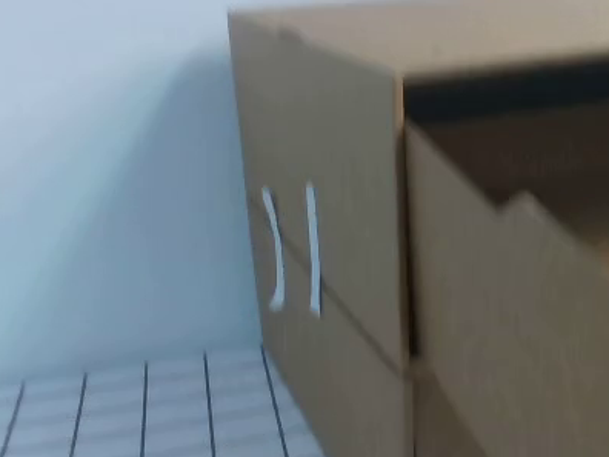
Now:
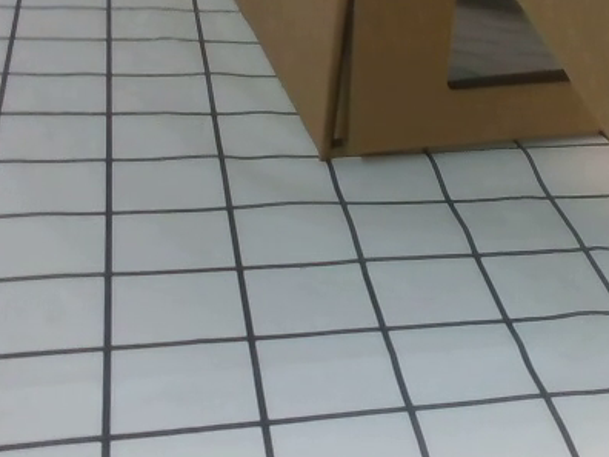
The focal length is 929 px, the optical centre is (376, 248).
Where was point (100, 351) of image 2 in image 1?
out of view
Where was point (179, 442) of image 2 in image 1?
out of view
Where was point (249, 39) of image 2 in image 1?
out of view
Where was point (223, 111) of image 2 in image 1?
out of view
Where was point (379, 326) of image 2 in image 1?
out of view
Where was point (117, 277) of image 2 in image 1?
out of view
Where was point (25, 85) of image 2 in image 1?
out of view
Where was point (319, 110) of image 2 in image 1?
out of view
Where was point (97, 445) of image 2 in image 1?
out of view
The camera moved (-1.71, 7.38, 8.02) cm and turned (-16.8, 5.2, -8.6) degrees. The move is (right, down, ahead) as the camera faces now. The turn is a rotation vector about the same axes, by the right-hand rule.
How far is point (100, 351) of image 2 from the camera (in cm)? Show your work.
Same point in image 1: out of view, so can't triangulate
Depth by eye ~ 29.3 cm
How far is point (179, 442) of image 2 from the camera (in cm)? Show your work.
Same point in image 1: out of view, so can't triangulate
Depth by eye ~ 27.0 cm
